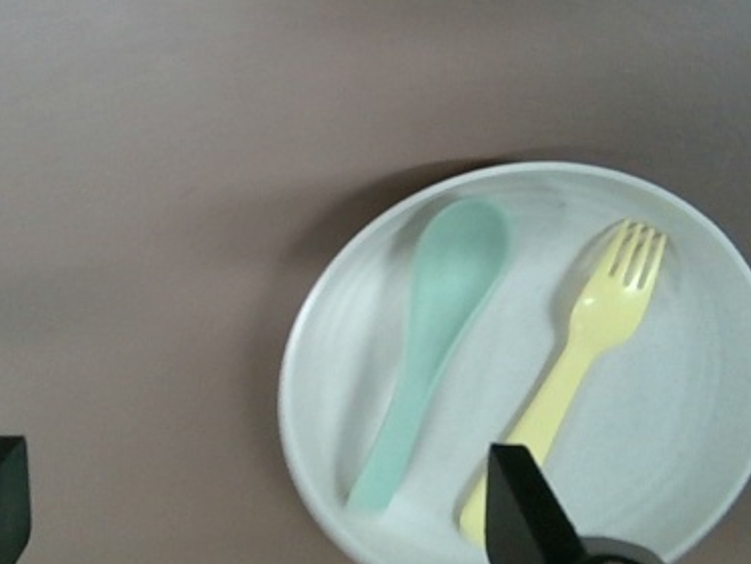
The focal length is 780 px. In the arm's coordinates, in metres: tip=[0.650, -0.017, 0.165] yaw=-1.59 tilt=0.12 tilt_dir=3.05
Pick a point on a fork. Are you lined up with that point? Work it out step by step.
Fork: at (573, 376)
Going straight down, the gripper lands at: (286, 260)
Gap right in the picture ≈ 0.121 m
Gap up in the picture ≈ -0.051 m
Picture right, in the arm's axes = (cos(yaw), sin(yaw)) = (cos(-1.59), sin(-1.59)) = (-0.019, -1.000)
Picture up, in the arm's axes = (-sin(yaw), cos(yaw)) = (1.000, -0.019)
Move = gap right * picture right + gap up * picture up = 0.121 * (-0.019, -1.000) + (-0.051) * (1.000, -0.019) = (-0.053, -0.120) m
New position = tip + move = (0.650, -0.017) + (-0.053, -0.120) = (0.597, -0.137) m
Distance to move = sqrt((-0.053)^2 + (-0.120)^2) = 0.131 m
Lined up (within 0.02 m)? 0.131 >= 0.02, so no
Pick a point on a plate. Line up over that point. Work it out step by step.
Plate: at (703, 368)
Going straight down, the gripper lands at: (286, 260)
Gap right in the picture ≈ 0.179 m
Gap up in the picture ≈ -0.050 m
Picture right, in the arm's axes = (cos(yaw), sin(yaw)) = (cos(-1.59), sin(-1.59)) = (-0.019, -1.000)
Picture up, in the arm's axes = (-sin(yaw), cos(yaw)) = (1.000, -0.019)
Move = gap right * picture right + gap up * picture up = 0.179 * (-0.019, -1.000) + (-0.050) * (1.000, -0.019) = (-0.053, -0.178) m
New position = tip + move = (0.650, -0.017) + (-0.053, -0.178) = (0.597, -0.195) m
Distance to move = sqrt((-0.053)^2 + (-0.178)^2) = 0.186 m
Lined up before moving (within 0.02 m)? 0.186 >= 0.02, so no
